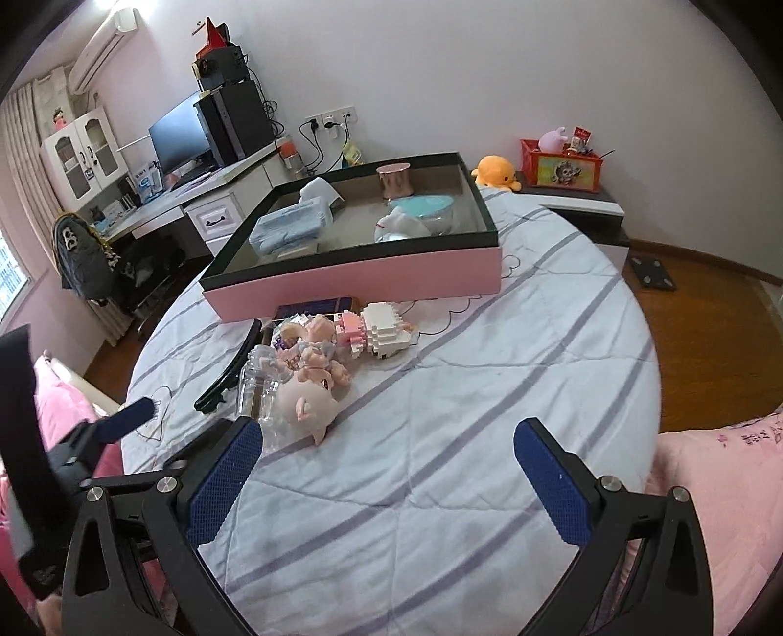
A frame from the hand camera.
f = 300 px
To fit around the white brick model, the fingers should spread 3.1 cm.
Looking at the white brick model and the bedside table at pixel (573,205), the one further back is the bedside table.
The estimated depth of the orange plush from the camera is 94.5 cm.
